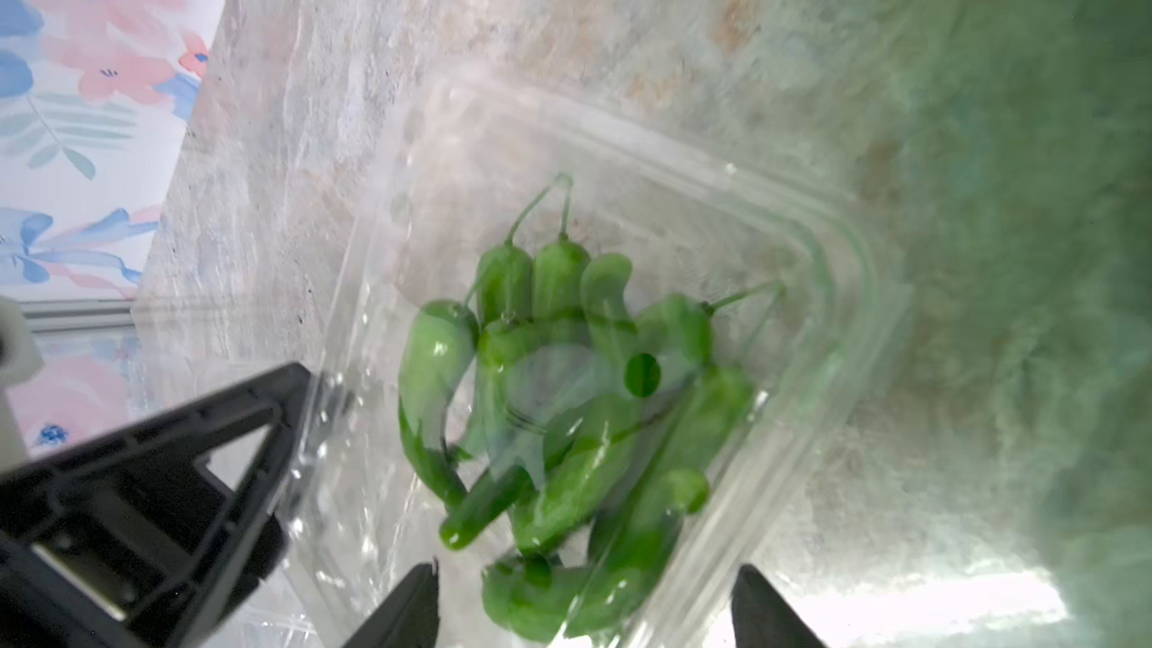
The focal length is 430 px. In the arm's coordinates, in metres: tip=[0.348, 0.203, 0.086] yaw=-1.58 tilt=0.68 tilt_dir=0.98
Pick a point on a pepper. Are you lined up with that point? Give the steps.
Pepper: pixel (440, 347)
Going straight down, the gripper lands at: (664, 523)
Offset right in the picture ≈ -0.067 m
Offset up in the picture ≈ 0.043 m
Picture right, in the arm's axes = (cos(yaw), sin(yaw)) = (cos(-1.58), sin(-1.58)) = (-0.009, -1.000)
Picture up, in the arm's axes = (-sin(yaw), cos(yaw)) = (1.000, -0.009)
Move = offset right · picture right + offset up · picture up = -0.067 · (-0.009, -1.000) + 0.043 · (1.000, -0.009) = (0.044, 0.067) m
New position = tip + move = (0.348, 0.203) + (0.044, 0.067) = (0.392, 0.270) m
Length of the move = √(0.044² + 0.067²) = 0.080 m
Lined up (within 0.02 m)? 0.080 ≥ 0.02, so no
